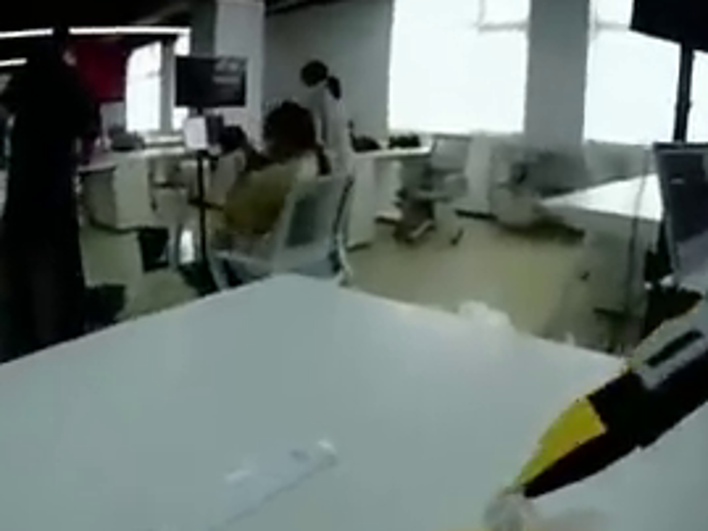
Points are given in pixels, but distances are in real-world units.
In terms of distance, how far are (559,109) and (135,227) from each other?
14.002ft

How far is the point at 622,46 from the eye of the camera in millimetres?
4133

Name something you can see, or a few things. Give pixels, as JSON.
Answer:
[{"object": "clear strip", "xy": [253, 487]}]

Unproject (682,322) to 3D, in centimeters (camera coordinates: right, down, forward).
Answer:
(13.3, 2.3, 19.7)

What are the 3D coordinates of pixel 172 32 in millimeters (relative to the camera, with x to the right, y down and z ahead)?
(-2492, -2908, 6488)

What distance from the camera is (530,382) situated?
0.76 metres

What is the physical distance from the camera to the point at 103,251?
4832 millimetres

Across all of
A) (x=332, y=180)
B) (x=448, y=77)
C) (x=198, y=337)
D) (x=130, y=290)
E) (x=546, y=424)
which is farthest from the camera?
(x=448, y=77)

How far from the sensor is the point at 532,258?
13.424 ft

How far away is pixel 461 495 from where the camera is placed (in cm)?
53.5

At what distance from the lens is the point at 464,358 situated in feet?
2.80

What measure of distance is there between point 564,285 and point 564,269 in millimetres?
386

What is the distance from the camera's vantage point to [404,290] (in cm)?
354.5

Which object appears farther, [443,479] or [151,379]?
[151,379]

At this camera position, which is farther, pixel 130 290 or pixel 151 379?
pixel 130 290

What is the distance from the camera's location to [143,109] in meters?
6.45

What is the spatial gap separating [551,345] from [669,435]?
1.012 feet

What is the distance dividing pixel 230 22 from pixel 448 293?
186.13 inches
